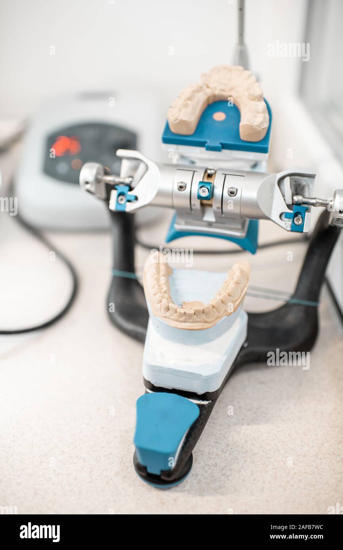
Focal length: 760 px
The blue clamp located at (162, 429) vs the silver metal rod located at (310, 201): which is larger in real life?
Answer:
The blue clamp.
What's the end-to-end length of the blue mounting plate located at (219, 131)? Give it in centimeters. A rough figure will do.
Answer:
Approx. 7 centimetres.
Range to the silver metal rod located at (310, 201)? Give it in centimeters. A rough figure will do.
Answer:
Approx. 48 centimetres.
So how far away from us is the blue clamp located at (162, 429) in this picture? Give it in centimeters. A rough figure will do.
Answer:
Approx. 45 centimetres.
